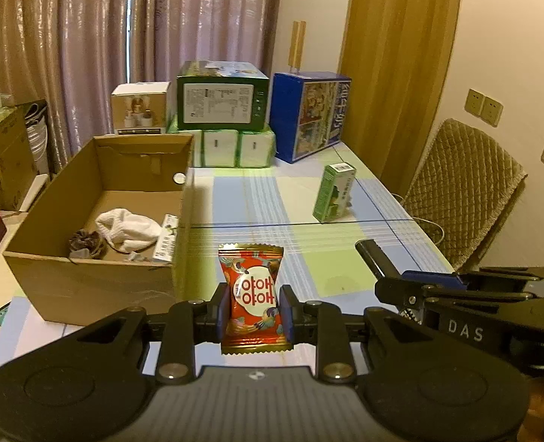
By my estimate, the brown cardboard box @ (87, 284) is 24 cm from the camera.
The camera depth at the desk @ (339, 277) is 45 cm.
The camera sees the red candy packet @ (251, 303) at a depth of 15 cm.
